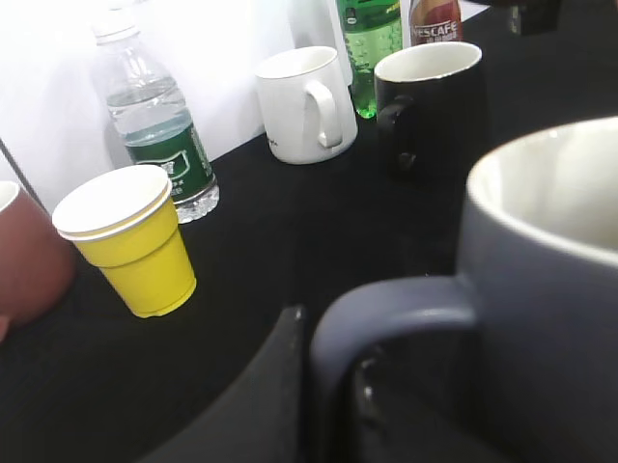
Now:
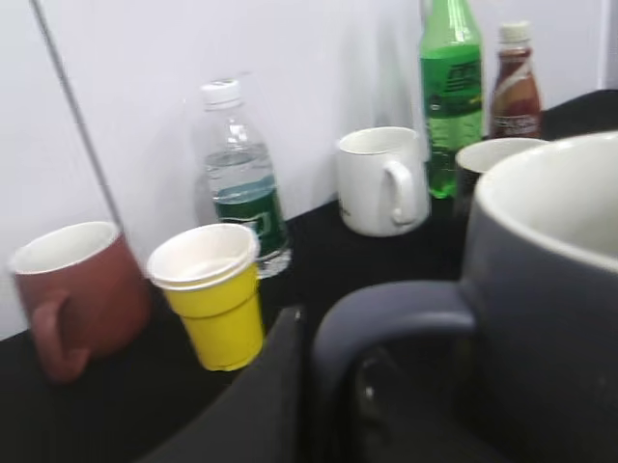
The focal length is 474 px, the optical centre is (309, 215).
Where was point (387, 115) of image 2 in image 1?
[308, 35]
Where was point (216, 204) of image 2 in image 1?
[128, 148]
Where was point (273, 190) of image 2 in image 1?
[189, 126]
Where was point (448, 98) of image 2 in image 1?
[364, 10]
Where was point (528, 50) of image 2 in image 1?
out of view
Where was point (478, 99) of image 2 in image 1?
[395, 8]
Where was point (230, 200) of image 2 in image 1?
[143, 142]
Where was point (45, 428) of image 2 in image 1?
out of view
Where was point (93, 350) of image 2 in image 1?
[14, 316]
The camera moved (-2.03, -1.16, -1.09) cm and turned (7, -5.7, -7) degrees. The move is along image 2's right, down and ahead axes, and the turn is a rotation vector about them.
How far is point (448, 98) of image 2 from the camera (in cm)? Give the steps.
In image 1: (364, 10)
Lens distortion: small
Without the rotation = (364, 10) rotated by (-7, 5.7, 7) degrees = (430, 83)
Parallax in x = 430 - 448 = -18 px
Pixels from centre = 430 - 309 = 121 px
Depth = (focal length * move right - pixels from centre * move ahead) / parallax = (474 * (-2.03) - 121 * (-1.09)) / (-18) = (-962.22 - (-131.89)) / (-18) = -830.33 / (-18) = 46.1 cm
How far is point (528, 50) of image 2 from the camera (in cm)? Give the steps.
In image 1: out of view, so can't triangulate
Depth ≈ 51.0 cm
